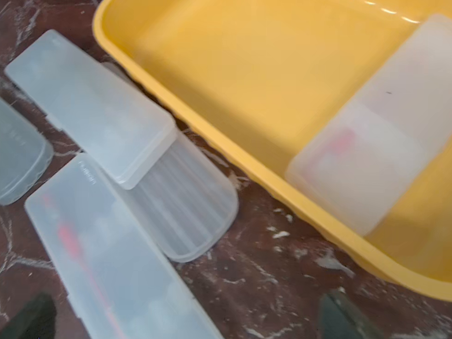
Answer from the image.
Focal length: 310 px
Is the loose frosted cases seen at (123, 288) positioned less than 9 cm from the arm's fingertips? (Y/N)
N
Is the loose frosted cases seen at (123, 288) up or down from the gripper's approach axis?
down
